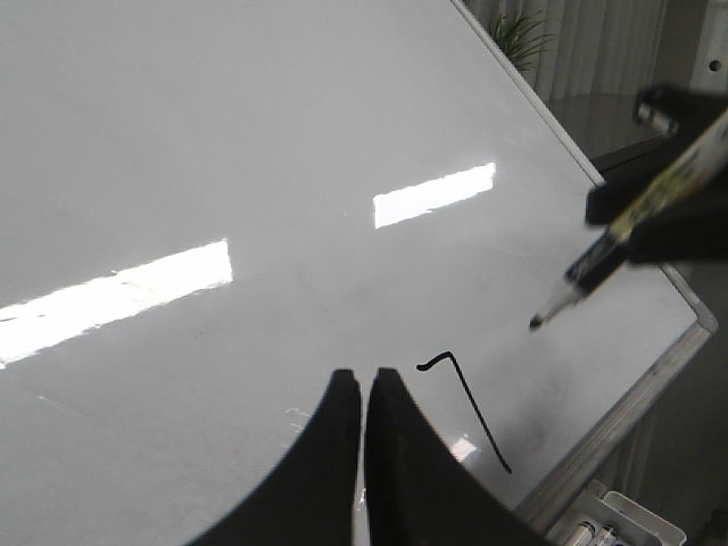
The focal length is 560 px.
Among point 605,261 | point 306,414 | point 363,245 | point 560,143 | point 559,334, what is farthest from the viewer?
point 560,143

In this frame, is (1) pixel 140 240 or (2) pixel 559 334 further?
(2) pixel 559 334

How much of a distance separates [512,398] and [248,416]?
0.18m

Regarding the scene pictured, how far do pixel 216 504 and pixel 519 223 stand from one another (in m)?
0.33

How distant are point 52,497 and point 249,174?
0.644 ft

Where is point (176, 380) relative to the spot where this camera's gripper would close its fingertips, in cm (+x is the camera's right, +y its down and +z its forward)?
(-8.3, 2.5, 13.3)

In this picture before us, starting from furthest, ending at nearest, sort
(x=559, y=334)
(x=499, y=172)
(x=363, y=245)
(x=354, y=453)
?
(x=499, y=172) → (x=559, y=334) → (x=363, y=245) → (x=354, y=453)

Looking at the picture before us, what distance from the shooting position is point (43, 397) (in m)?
0.21

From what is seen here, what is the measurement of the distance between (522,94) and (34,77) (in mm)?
445

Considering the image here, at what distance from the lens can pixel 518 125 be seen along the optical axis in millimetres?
544

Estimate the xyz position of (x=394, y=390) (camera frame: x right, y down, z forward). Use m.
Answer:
(0.005, 0.025, 0.101)

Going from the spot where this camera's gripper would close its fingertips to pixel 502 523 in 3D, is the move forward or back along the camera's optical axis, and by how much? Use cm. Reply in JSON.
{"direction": "back", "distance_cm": 5.1}

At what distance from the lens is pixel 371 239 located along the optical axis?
36.7 centimetres

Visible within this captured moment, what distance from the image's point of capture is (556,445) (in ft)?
1.18

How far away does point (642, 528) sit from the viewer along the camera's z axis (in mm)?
497

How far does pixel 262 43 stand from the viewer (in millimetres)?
414

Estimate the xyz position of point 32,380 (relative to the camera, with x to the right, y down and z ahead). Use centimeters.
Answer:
(-12.7, 5.0, 21.6)

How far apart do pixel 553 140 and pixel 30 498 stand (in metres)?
0.52

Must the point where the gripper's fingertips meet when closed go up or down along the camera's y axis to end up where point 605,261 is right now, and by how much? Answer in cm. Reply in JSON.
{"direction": "up", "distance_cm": 2.8}

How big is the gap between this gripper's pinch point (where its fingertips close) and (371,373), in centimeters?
19.5

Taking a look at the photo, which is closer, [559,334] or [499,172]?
[559,334]

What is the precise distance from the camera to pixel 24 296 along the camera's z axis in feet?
0.77

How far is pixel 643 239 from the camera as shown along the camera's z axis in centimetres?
22.8

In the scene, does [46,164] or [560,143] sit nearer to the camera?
[46,164]

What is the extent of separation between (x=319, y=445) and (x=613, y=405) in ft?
1.27

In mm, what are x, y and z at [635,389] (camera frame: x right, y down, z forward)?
(205, 106, 430)

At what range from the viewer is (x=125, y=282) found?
0.859ft
